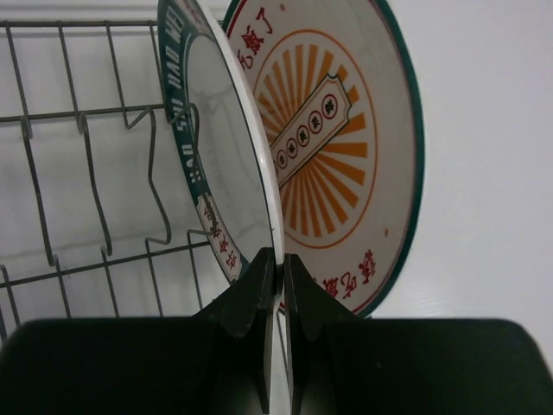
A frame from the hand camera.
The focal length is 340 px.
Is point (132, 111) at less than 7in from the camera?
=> No.
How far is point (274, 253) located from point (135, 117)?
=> 7.9in.
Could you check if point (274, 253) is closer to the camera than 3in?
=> No.
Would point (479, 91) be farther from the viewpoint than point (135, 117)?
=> Yes.
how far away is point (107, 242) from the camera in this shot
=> 10.4in.
